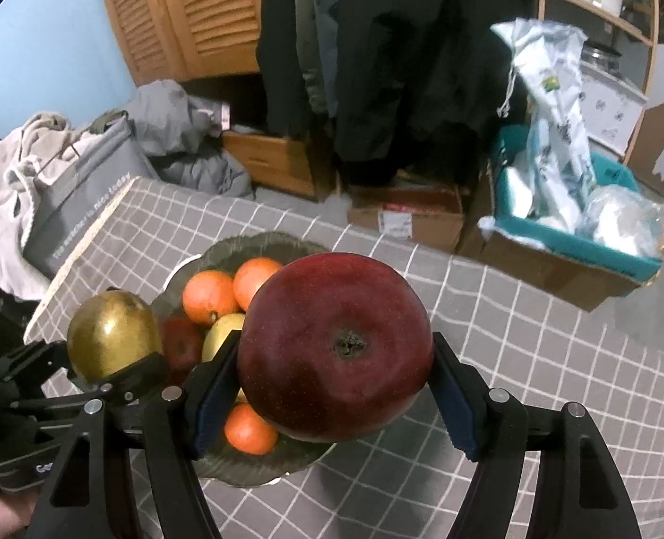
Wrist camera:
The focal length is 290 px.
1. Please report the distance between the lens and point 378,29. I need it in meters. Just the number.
0.295
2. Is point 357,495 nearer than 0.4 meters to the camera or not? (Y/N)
Y.
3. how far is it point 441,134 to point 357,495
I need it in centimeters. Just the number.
56.1
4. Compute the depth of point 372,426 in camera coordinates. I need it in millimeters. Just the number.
80
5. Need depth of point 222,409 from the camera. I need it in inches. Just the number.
3.1
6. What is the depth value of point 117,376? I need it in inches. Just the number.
4.5
